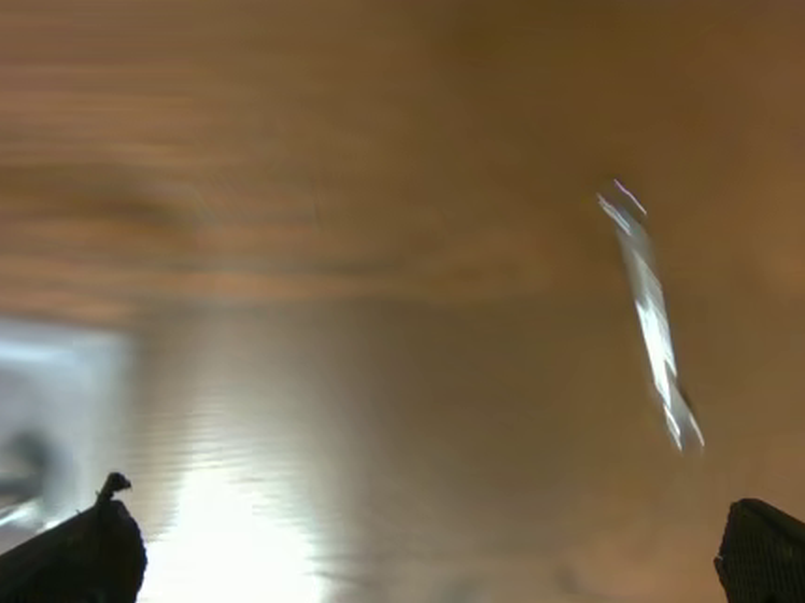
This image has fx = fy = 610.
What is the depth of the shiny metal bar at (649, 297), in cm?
39.7
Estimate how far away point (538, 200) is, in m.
0.354
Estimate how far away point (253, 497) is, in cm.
35.8
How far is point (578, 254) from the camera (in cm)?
36.3
